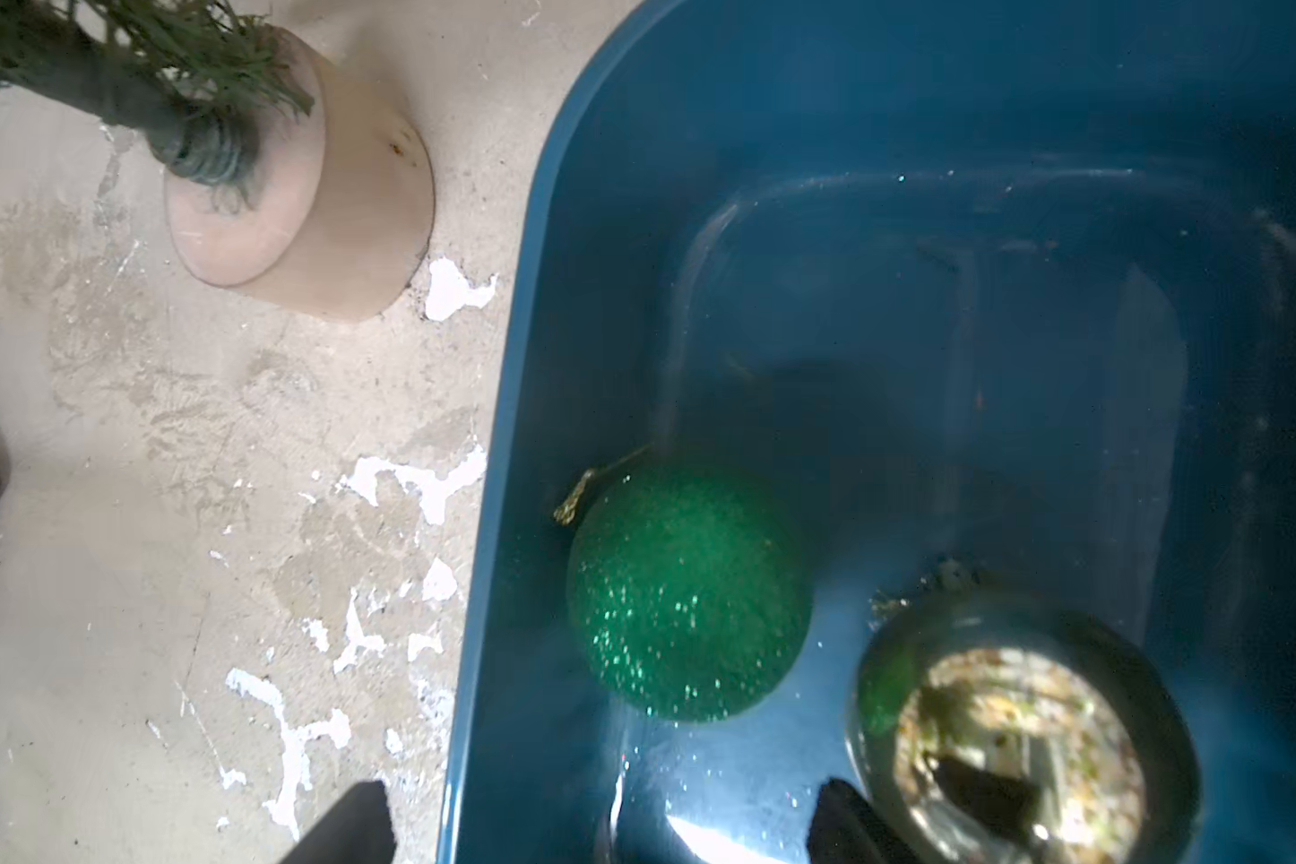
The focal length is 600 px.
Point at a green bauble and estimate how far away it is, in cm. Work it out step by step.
Position in the image: (686, 590)
Edge pixels: (566, 601), (804, 564)
Apparent size = √((804 - 566)² + (601 - 564)²) = 241 px
True size ≈ 5.3 cm
Depth = focal length × true size / apparent size = 600 × 5.3 / 241 = 13.2 cm
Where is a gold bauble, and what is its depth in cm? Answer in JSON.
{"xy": [1022, 749], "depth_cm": 10.6}
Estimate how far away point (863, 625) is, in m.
0.16
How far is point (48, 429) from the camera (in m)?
0.32
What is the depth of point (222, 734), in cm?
26.3
